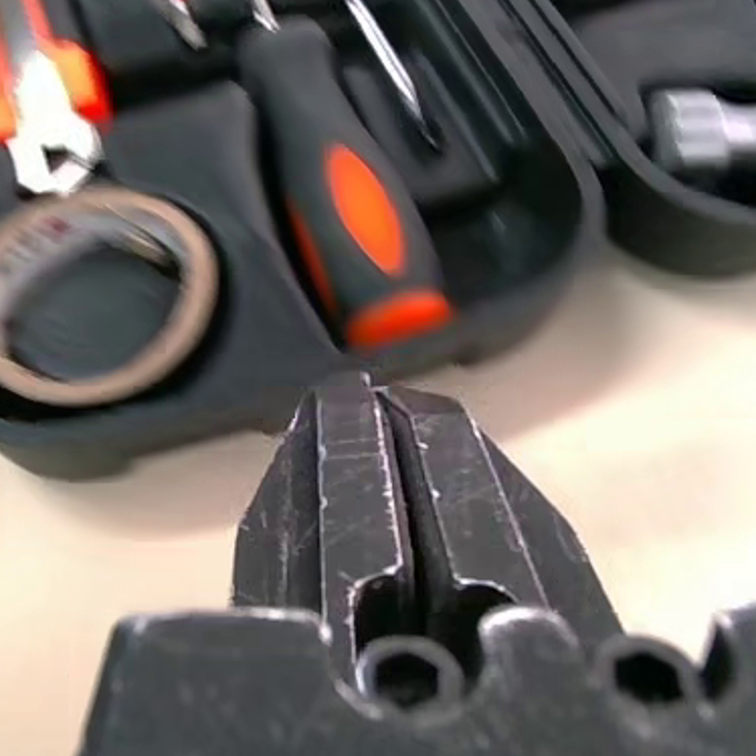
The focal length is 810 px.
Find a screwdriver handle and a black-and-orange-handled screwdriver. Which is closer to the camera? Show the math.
Screwdriver handle: pixel (360, 235), depth ≈ 16.4 cm
Black-and-orange-handled screwdriver: pixel (37, 91), depth ≈ 18.9 cm
Depths: 16.4 < 18.9
Answer: screwdriver handle
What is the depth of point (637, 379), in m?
0.175
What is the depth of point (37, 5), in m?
0.202
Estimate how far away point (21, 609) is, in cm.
15.6
